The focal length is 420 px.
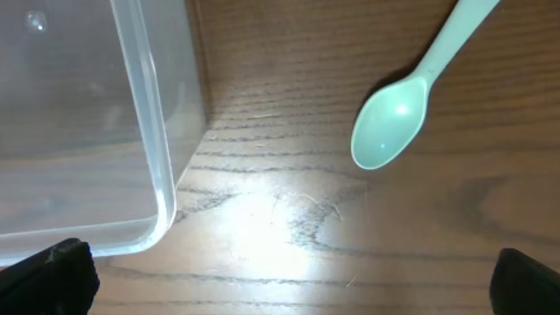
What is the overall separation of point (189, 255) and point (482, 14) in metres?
0.22

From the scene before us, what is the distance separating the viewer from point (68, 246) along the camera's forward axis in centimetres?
8.9

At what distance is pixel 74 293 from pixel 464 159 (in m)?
0.21

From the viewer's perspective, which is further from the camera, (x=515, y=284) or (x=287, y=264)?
(x=287, y=264)

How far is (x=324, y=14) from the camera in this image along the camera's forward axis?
21.6 cm

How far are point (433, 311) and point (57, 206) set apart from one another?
0.832 feet

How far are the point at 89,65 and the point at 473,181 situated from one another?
9.13 inches

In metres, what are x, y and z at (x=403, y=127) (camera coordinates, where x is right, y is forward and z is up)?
(0.068, 0.227, 0.017)

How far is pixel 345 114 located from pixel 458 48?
0.07m

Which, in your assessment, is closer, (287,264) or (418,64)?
(418,64)

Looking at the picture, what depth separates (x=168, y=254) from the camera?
0.28 meters

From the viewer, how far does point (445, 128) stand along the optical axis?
0.23 m

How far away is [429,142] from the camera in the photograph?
23.6cm

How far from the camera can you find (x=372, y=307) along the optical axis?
28.0 centimetres

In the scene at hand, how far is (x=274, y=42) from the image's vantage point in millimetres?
223

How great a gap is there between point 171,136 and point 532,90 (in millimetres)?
204

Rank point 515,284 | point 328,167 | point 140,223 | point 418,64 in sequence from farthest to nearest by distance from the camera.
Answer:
point 140,223 → point 328,167 → point 418,64 → point 515,284

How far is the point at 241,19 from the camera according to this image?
220 mm

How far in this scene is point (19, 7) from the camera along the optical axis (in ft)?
0.74

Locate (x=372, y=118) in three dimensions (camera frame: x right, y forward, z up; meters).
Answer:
(0.051, 0.227, 0.022)

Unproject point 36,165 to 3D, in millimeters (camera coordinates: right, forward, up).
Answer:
(-152, 262, -5)

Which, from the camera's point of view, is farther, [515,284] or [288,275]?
[288,275]

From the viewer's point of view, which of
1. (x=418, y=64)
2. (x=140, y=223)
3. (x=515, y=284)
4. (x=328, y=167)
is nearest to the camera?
(x=515, y=284)
